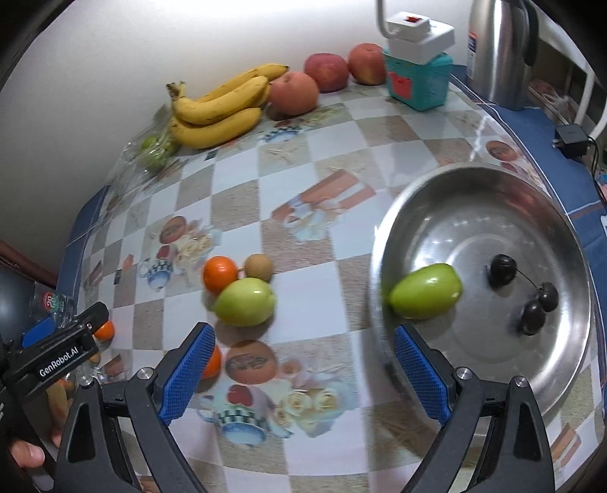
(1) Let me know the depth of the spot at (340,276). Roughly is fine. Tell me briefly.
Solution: Looks like 193 millimeters.
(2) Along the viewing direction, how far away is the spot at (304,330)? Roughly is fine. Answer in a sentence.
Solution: It's about 185 millimeters away.
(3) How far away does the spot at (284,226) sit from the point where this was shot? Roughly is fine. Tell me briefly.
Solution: Depth: 227 millimeters.
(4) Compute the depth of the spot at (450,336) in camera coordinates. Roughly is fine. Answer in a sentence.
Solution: It's about 149 millimeters away.
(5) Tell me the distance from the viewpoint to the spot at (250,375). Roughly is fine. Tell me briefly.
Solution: Looks like 181 millimeters.
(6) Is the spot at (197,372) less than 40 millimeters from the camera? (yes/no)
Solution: No
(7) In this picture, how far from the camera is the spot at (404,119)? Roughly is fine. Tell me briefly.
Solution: Roughly 243 millimeters.
